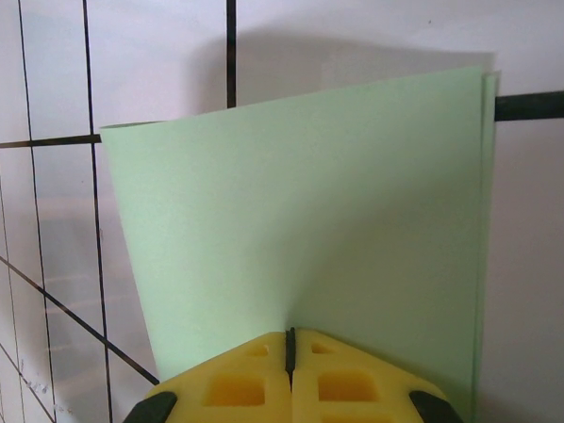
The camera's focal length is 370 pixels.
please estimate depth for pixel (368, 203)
7.6 centimetres

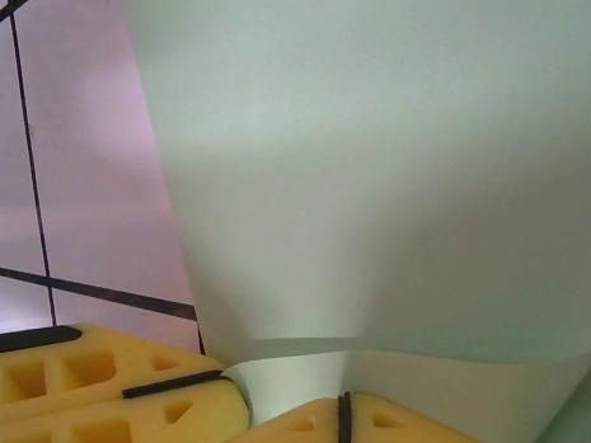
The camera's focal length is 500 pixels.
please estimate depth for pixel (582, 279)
6.3 centimetres

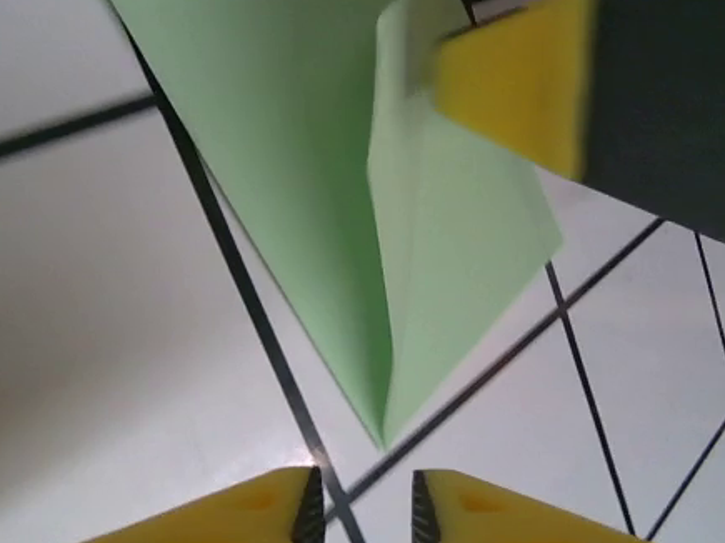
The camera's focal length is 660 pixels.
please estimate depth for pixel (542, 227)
20.9 centimetres

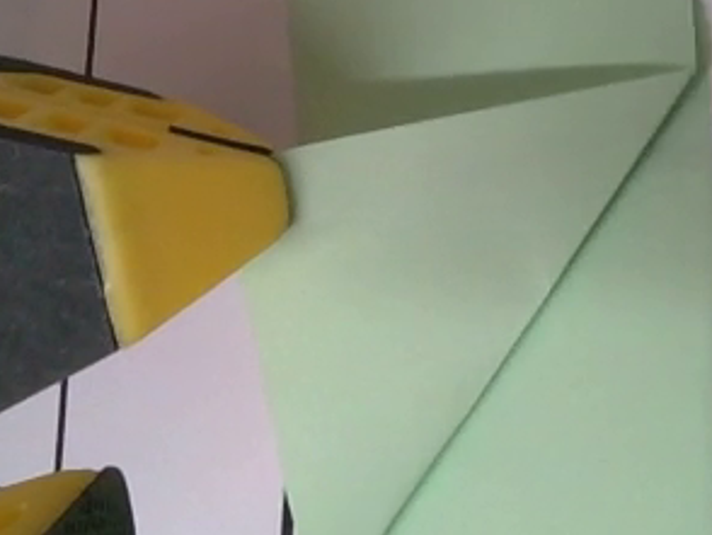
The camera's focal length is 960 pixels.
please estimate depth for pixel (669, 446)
16.0 centimetres

